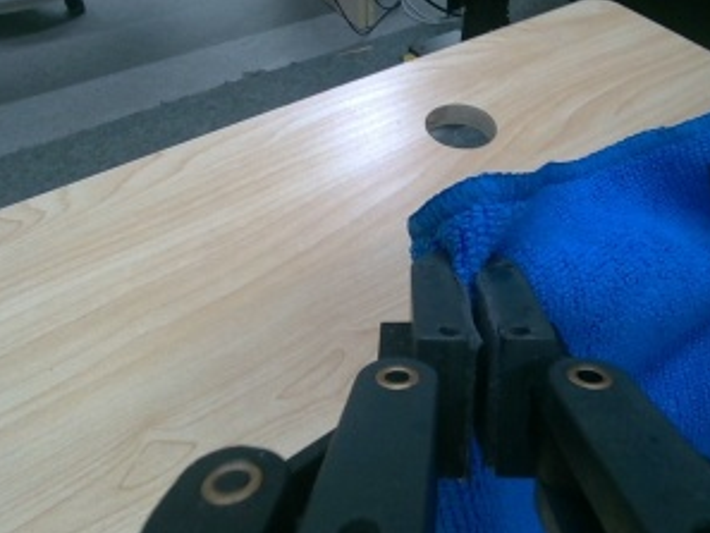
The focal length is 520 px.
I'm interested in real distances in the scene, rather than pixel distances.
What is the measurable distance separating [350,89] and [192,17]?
4.662 ft

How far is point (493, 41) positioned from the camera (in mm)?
420

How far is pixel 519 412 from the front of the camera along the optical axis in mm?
73

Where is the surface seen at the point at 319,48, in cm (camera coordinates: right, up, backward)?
(-9.7, 61.1, -147.0)

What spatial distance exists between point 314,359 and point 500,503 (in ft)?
0.520

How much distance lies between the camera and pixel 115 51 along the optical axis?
146.4 centimetres

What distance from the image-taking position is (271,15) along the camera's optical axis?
5.190ft

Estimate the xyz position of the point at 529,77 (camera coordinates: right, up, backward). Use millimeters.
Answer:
(135, 146, -388)

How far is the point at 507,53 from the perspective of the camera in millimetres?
408

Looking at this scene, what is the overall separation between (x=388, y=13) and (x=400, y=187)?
4.806 ft

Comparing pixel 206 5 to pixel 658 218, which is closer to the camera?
pixel 658 218

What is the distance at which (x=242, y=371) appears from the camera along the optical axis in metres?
0.244

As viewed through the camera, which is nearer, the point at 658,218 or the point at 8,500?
the point at 658,218

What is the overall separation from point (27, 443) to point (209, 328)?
0.084 meters

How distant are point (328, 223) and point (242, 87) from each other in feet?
3.875

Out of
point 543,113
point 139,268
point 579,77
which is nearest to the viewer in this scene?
point 139,268

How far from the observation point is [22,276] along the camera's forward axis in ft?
0.926

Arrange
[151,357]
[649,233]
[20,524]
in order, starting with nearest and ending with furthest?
[649,233] → [20,524] → [151,357]

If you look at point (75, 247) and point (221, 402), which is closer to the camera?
point (221, 402)

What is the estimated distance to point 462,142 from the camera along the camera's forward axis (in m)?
0.345

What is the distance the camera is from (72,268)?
284 millimetres

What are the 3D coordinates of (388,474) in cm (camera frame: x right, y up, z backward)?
(0.3, -2.1, -5.2)

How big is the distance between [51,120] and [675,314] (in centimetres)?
145.7
